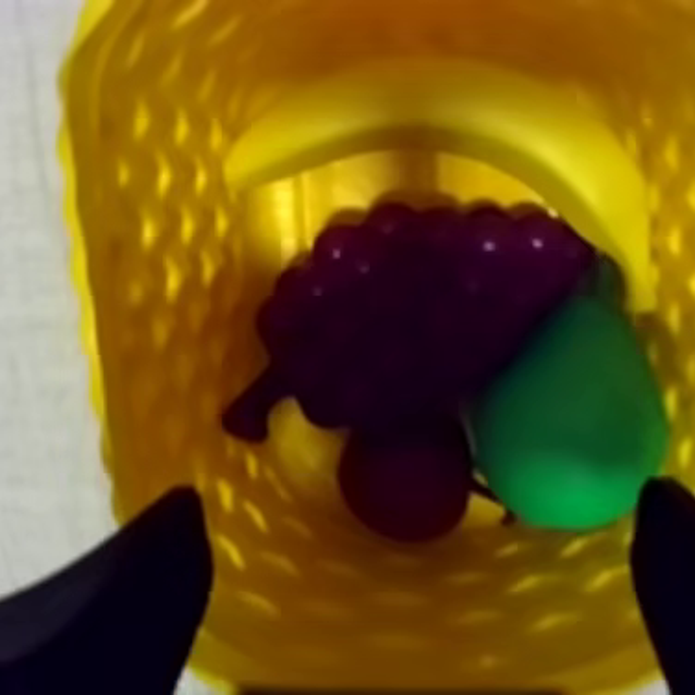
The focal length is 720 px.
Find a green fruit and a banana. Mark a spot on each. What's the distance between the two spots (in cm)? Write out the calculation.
Green fruit: pixel (568, 416), depth ≈ 21.4 cm
Banana: pixel (461, 108), depth ≈ 22.3 cm
Difference in the image plane ≈ 10.3 cm
Depth difference = 22.3 - 21.4 = 0.9 cm
Straight-line distance = sqrt(difference in the image plane^2 + depth difference^2) = sqrt(10.3^2 + 0.9^2) = 10.3 cm
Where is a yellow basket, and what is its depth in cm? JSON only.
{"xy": [496, 609], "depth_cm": 22.2}
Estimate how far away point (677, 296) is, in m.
0.231
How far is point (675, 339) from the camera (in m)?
0.235
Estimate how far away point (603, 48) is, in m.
0.212
